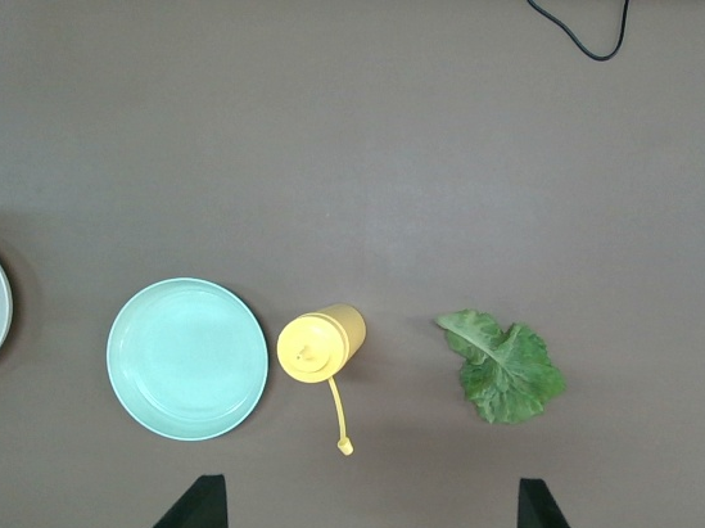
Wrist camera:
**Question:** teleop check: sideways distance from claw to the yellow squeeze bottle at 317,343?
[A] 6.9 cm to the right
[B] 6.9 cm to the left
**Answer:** B

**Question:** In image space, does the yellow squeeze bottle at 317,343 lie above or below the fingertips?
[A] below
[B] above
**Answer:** B

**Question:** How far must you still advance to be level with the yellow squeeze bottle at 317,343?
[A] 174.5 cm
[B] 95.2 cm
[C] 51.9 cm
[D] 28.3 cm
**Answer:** D

